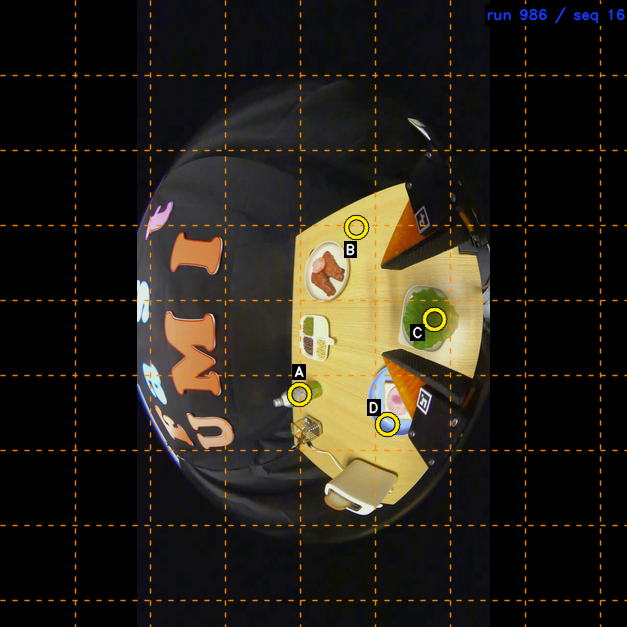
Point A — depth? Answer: ~18.7 inches
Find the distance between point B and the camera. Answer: ~16.2 inches
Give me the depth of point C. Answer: ~9.3 inches
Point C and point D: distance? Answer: ~11.3 inches
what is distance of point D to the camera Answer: ~11.7 inches
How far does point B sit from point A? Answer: ~22.0 inches
